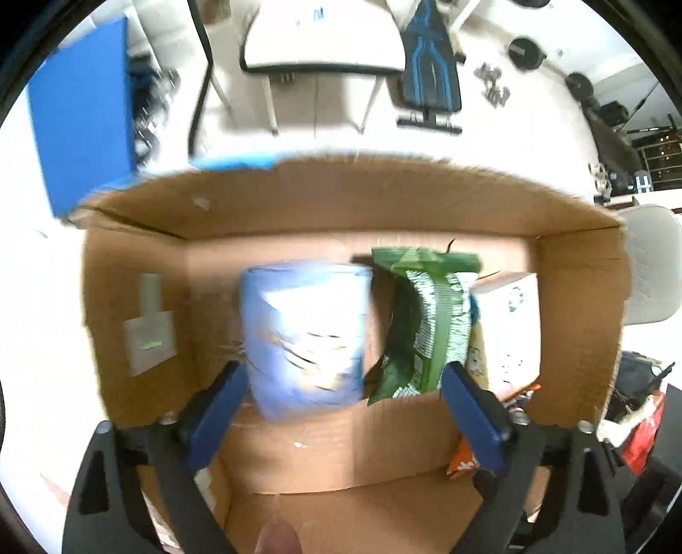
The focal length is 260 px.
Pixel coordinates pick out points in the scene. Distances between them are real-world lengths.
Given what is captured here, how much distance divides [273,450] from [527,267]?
0.964 feet

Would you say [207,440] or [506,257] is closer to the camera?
[207,440]

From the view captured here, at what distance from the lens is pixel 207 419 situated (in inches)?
2.77

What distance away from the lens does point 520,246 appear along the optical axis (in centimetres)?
21.0

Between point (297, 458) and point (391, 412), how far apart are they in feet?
0.312

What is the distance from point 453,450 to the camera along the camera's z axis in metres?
0.221

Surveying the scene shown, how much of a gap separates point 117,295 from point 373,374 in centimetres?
18.1

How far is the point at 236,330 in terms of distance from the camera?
182 mm

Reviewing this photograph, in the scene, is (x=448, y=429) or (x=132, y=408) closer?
(x=132, y=408)

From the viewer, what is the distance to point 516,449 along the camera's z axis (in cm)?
5.2

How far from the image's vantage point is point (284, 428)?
19.5 centimetres

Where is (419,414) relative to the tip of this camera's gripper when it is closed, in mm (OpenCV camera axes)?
(70, 80, 81)

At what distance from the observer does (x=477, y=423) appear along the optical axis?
0.074 metres

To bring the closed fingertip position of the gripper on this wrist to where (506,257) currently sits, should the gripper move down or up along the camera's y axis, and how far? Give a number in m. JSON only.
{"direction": "up", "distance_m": 0.063}

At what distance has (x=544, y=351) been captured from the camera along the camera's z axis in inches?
7.74

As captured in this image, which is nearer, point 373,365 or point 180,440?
point 180,440

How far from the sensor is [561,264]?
17.7 centimetres

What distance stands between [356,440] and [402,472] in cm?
7.1

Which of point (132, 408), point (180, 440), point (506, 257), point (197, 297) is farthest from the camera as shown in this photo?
point (506, 257)

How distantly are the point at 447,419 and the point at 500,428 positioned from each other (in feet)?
0.597

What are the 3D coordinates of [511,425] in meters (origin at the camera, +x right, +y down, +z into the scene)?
(0.054, 0.044, 0.063)

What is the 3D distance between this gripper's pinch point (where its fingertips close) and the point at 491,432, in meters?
0.082

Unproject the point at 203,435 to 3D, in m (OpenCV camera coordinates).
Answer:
(-0.045, 0.048, 0.066)

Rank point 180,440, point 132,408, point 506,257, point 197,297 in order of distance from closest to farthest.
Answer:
point 180,440 → point 132,408 → point 197,297 → point 506,257

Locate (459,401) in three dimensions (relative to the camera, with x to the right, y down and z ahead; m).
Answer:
(0.046, 0.045, 0.089)

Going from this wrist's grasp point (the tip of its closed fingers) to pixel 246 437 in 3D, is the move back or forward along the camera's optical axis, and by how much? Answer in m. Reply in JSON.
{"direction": "forward", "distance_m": 0.060}

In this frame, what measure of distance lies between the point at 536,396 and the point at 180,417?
29.3 centimetres
